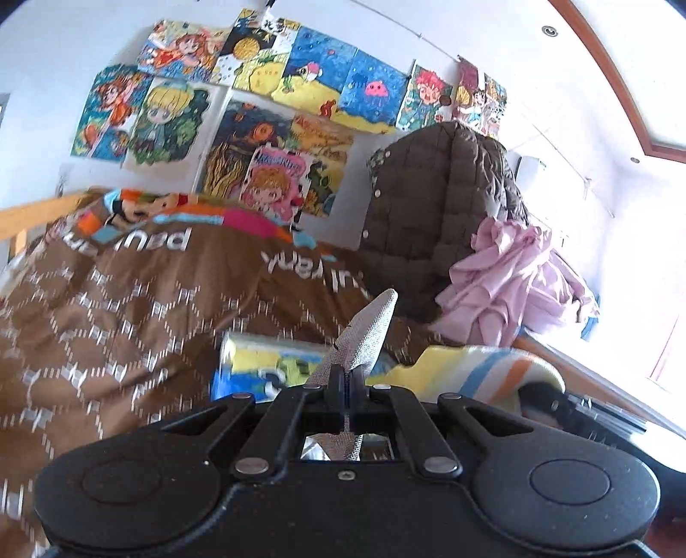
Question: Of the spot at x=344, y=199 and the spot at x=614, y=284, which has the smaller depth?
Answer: the spot at x=344, y=199

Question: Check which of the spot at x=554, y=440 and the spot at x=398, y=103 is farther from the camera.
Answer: the spot at x=398, y=103

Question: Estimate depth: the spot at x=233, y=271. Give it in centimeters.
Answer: approx. 69.3cm

